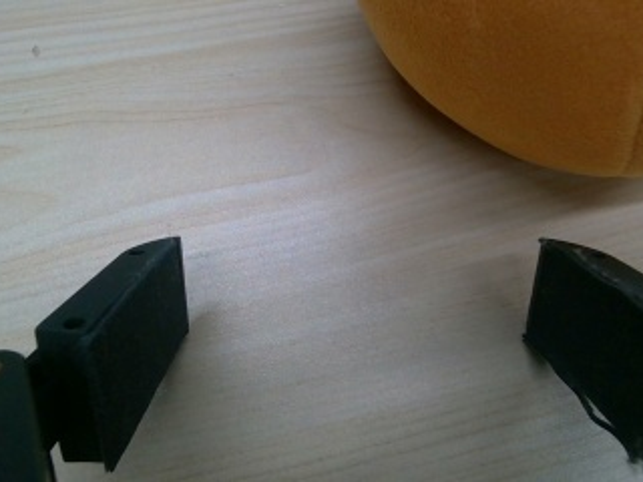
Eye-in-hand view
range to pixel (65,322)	61 millimeters
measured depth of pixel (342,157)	126 millimeters
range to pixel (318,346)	100 millimeters
